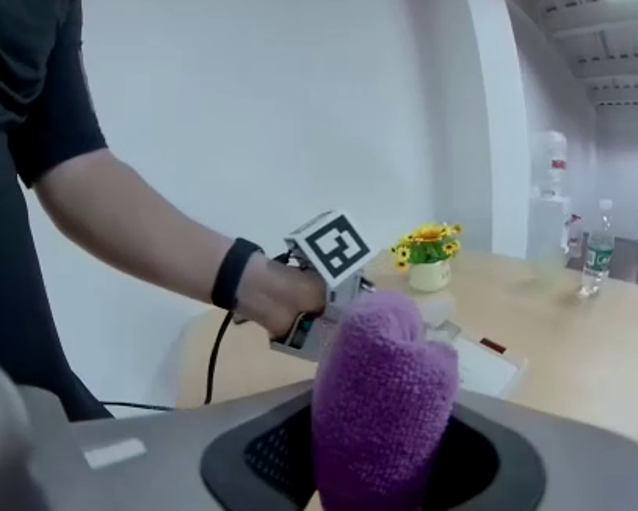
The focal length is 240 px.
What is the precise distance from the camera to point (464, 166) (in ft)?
3.403

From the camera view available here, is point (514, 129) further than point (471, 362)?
Yes

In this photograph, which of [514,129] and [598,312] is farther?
[514,129]

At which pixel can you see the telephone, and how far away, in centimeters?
(485, 362), 23.9 centimeters

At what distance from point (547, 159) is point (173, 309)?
219.7 cm

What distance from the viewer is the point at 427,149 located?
3.483ft

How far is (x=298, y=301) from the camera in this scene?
0.242 meters

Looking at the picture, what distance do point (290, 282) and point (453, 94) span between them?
1317 mm

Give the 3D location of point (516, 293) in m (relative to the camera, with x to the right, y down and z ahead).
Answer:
(0.480, 0.093, 0.448)

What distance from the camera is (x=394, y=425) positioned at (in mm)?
55

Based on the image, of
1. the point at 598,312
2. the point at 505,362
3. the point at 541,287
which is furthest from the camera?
the point at 541,287

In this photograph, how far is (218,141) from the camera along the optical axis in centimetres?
74.6

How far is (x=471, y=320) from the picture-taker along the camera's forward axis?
16.43 inches

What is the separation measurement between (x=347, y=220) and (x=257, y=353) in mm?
399

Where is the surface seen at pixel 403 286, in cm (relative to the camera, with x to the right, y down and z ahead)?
(24.3, 8.9, 65.1)

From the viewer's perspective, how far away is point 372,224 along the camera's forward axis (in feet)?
3.318

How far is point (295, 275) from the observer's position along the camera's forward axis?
0.249m

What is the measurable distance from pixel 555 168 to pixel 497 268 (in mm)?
1307

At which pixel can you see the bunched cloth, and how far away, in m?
(381, 414), 0.056 m
